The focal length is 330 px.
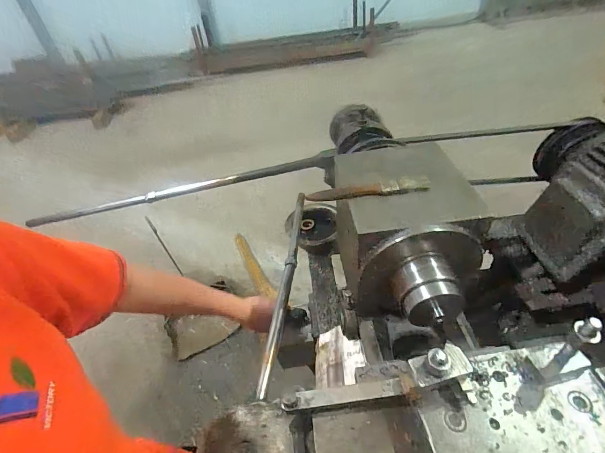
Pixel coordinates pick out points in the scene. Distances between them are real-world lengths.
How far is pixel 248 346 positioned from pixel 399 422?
45.19 inches

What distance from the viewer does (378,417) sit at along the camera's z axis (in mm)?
353

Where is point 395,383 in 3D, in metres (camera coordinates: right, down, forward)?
(0.104, 0.175, 0.363)

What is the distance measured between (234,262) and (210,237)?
0.742ft

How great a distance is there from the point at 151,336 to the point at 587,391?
1.472 metres

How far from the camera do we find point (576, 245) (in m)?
0.444

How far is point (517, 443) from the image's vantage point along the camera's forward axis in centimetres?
29.1

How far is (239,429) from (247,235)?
181.9cm

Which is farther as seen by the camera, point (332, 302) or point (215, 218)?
point (215, 218)

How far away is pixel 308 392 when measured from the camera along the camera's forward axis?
36.4cm

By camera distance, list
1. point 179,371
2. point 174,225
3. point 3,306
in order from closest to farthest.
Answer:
1. point 3,306
2. point 179,371
3. point 174,225

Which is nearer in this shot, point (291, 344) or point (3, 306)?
point (3, 306)

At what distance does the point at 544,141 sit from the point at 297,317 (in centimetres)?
58.6

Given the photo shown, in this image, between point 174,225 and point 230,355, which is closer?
point 230,355

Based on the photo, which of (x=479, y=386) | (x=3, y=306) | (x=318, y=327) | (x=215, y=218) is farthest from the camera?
(x=215, y=218)

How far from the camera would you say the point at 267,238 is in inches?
83.21

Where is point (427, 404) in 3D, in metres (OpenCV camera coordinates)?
(0.123, 0.175, 0.321)

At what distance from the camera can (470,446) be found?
0.294m

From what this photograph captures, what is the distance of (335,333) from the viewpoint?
0.588 meters

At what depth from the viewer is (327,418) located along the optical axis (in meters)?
0.357

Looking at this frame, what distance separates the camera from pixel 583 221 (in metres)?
0.430

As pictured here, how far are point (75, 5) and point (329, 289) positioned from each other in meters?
0.815

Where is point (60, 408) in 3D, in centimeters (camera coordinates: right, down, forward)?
(-17.6, 13.2, 23.9)
